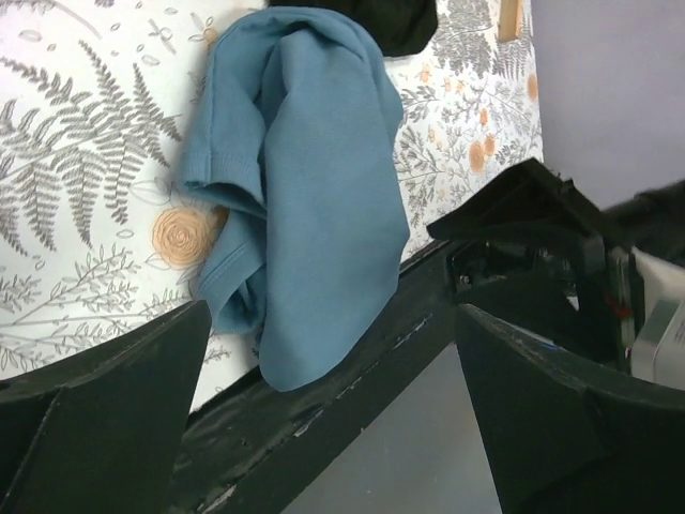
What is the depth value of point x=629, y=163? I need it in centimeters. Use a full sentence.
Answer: Seen from the camera, point x=629, y=163 lies at a depth of 66.0 centimeters.
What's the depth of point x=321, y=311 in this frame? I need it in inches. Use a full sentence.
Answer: The distance between the lens and point x=321, y=311 is 11.5 inches.
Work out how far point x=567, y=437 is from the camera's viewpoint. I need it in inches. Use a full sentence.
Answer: In camera coordinates, point x=567, y=437 has a depth of 3.0 inches.
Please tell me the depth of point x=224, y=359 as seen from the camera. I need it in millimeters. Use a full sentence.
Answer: Looking through the camera, point x=224, y=359 is about 301 millimeters away.
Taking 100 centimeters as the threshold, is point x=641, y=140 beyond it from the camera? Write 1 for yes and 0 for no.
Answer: 0
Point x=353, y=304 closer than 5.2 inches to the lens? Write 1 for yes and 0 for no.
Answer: 0
